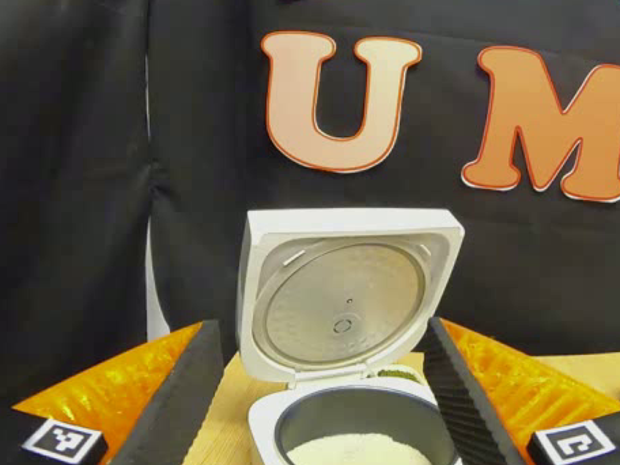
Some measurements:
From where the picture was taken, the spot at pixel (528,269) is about 81 cm away.
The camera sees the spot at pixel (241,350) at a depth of 40 cm.
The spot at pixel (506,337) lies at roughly 86 cm from the camera.
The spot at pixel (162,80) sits 87 cm from the camera.
